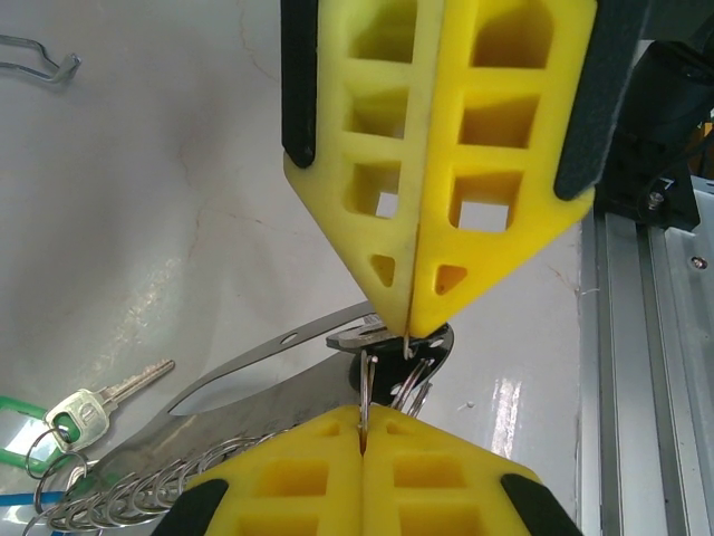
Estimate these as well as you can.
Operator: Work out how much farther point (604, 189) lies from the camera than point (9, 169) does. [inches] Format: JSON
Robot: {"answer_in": 1.8}
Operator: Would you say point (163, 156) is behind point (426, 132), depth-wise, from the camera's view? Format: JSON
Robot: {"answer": true}
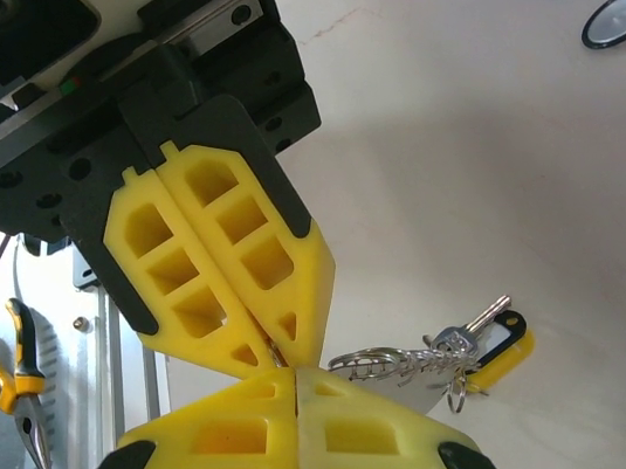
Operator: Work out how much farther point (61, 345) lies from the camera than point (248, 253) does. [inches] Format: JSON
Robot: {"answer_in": 10.1}
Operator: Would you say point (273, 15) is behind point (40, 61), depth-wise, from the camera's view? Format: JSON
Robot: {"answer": true}
